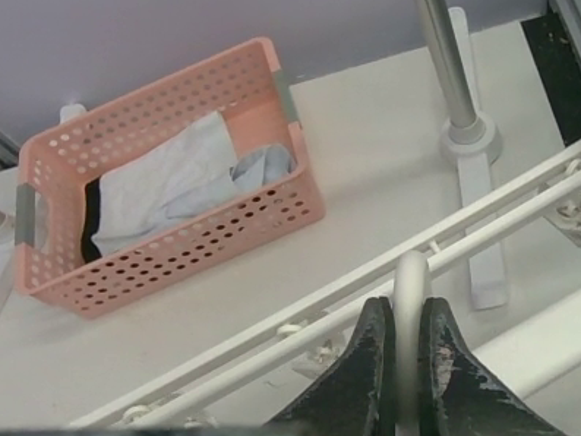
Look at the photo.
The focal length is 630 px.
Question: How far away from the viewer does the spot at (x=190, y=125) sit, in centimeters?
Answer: Around 76.6 cm.

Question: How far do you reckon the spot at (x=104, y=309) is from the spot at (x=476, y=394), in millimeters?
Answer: Around 632 mm.

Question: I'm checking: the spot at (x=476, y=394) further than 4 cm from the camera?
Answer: Yes.

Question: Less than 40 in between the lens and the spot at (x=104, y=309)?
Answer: Yes.

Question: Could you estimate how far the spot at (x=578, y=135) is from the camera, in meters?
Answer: Around 0.586 m.

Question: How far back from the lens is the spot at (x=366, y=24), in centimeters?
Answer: Around 76.4 cm.

